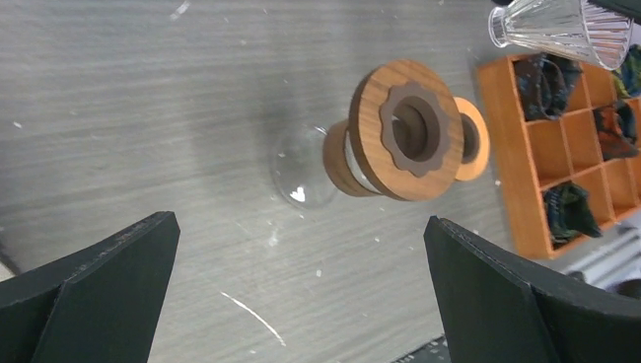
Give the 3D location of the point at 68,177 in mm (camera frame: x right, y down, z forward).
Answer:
(-186, -3, 307)

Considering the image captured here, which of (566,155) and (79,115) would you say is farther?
(566,155)

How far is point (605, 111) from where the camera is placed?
0.625 m

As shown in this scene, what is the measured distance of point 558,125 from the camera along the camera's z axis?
1.947ft

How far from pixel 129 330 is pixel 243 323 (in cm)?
27.5

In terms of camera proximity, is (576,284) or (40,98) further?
(40,98)

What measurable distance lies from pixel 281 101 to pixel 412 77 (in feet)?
0.490

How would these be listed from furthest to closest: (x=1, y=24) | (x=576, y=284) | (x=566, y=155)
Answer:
(x=566, y=155), (x=1, y=24), (x=576, y=284)

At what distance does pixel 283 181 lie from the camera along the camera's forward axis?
0.402 metres

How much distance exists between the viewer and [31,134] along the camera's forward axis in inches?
11.66

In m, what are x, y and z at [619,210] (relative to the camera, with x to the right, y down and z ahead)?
(0.468, 0.045, 0.679)

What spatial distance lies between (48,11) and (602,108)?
0.693 metres

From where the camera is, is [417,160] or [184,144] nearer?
[417,160]

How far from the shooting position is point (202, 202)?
1.178ft

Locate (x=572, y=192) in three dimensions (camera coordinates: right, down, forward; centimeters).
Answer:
(32.3, 1.4, 55.5)

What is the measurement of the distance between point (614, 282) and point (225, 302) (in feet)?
2.168

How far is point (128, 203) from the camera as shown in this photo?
1.075 feet

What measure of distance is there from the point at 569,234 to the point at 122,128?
0.540 m

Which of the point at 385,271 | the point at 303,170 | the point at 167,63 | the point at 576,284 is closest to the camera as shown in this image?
the point at 576,284

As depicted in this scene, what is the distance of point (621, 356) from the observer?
0.059 metres

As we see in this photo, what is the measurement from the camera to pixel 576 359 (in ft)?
0.227

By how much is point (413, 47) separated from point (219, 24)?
9.55 inches

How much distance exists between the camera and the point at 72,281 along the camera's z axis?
8.4cm
